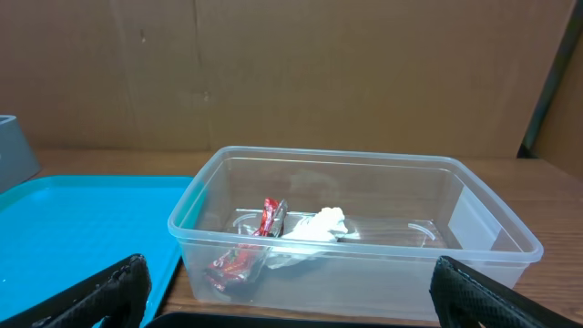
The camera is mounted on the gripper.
Q: quick check: the red printed snack wrapper left or right of the tool tip
A: left
Q: fingers to the teal plastic tray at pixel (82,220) how far
Report lengths in inches. No need to be exact.
A: 17
Q: How far must you still advance to be level with the red printed snack wrapper in inches? No need to be exact.
A: 5
